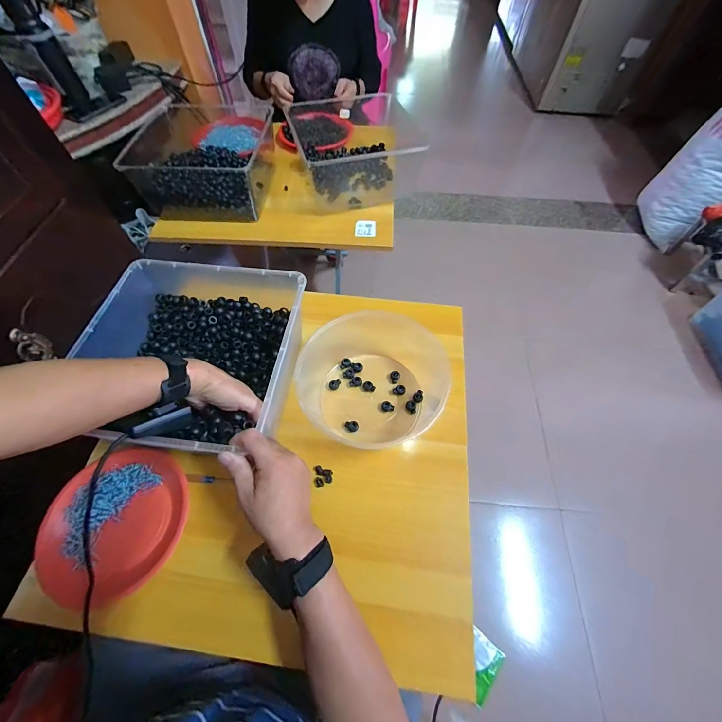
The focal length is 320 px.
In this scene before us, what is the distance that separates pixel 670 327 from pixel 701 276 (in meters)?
0.20

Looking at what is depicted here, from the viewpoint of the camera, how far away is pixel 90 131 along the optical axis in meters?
0.93

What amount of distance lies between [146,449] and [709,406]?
1716 mm

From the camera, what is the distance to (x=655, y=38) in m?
1.63

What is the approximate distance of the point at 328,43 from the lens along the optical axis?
1030mm

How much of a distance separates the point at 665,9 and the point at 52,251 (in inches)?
105.70

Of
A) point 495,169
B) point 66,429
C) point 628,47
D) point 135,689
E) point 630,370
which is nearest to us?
point 66,429

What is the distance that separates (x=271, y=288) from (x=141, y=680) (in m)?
0.58

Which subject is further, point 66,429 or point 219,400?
point 219,400

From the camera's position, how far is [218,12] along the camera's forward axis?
5.522 ft

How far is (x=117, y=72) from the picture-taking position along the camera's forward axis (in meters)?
1.08

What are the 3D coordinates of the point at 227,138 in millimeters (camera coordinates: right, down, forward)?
(-398, -664, 970)

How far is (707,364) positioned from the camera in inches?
44.22

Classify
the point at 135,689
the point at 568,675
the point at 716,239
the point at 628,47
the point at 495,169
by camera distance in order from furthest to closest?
the point at 495,169 → the point at 628,47 → the point at 716,239 → the point at 568,675 → the point at 135,689

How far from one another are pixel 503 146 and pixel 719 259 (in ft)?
5.33

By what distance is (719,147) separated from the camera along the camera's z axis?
1127mm

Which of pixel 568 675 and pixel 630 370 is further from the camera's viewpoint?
pixel 630 370

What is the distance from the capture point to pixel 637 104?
178.2 centimetres

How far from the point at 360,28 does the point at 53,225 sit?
107.4cm

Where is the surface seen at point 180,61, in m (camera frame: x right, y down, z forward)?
(-0.616, -1.024, 1.109)

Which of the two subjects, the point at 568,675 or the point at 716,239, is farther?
the point at 716,239

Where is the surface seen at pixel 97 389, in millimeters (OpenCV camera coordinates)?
(-244, 26, 301)

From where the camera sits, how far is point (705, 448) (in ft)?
4.03
